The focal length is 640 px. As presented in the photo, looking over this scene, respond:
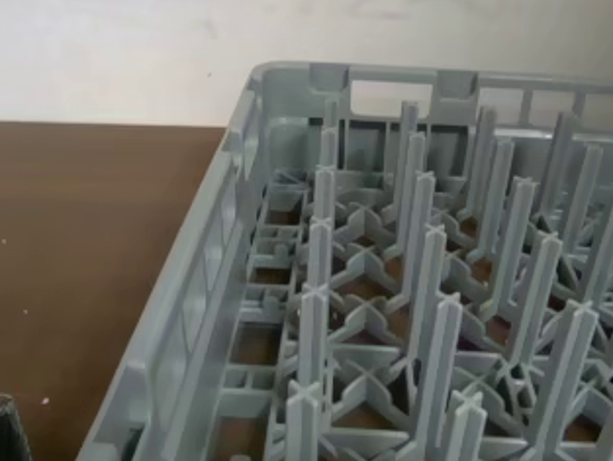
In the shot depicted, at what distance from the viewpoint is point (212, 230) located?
0.290 meters

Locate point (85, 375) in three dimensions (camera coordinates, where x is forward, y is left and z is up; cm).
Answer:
(34.3, 11.7, -7.6)

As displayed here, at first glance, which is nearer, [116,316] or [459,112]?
[116,316]

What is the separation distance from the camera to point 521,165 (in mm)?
481

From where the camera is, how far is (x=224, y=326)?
12.41 inches

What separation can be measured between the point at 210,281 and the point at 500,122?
303 millimetres

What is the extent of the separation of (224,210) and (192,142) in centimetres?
29.9

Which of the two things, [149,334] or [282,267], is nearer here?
[149,334]

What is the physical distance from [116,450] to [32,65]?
0.510 m

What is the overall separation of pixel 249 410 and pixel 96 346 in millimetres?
111

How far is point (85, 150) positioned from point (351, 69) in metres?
0.259

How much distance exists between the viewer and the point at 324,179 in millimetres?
352

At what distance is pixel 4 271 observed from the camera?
0.420 m

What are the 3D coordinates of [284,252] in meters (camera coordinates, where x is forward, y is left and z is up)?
(0.411, 0.013, -0.014)

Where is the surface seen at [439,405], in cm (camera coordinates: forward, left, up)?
(27.9, -5.8, -7.6)

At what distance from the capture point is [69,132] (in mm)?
607

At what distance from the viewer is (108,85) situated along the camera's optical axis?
0.604 m

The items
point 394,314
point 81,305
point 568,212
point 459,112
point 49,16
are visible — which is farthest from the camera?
point 49,16

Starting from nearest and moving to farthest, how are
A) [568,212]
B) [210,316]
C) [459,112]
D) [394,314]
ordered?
[210,316] < [394,314] < [568,212] < [459,112]

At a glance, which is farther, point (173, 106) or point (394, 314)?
point (173, 106)

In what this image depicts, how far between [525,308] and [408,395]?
71mm

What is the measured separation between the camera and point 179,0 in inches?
22.11

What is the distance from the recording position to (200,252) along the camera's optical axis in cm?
26.9
